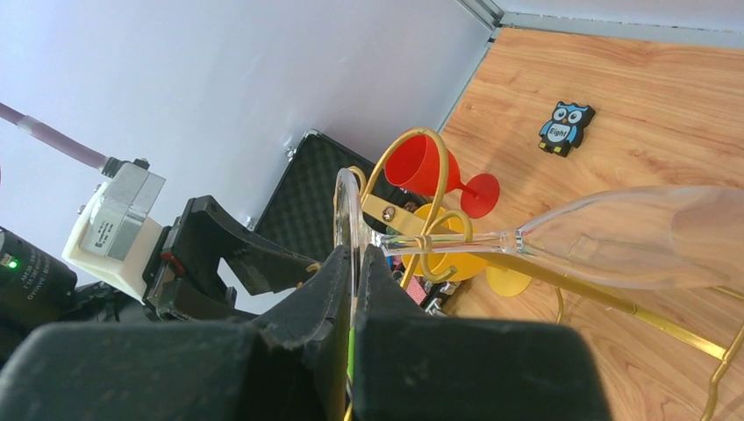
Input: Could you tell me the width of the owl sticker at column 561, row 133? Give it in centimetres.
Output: 4.8
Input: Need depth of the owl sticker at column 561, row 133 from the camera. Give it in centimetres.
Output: 49.8
